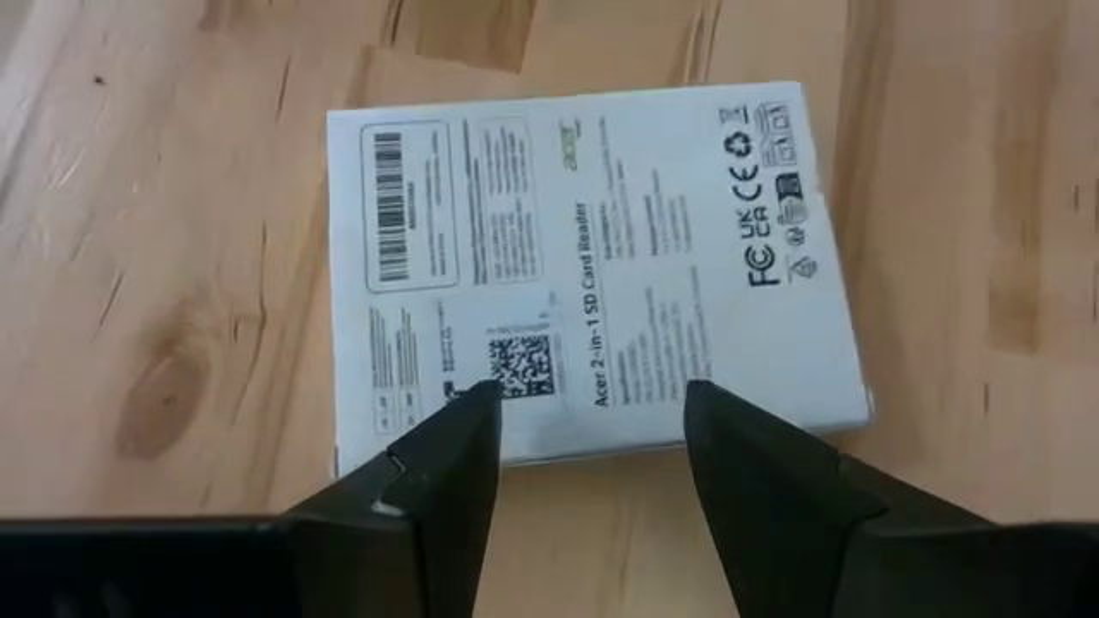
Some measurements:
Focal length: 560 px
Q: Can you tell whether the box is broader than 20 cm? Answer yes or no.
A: No
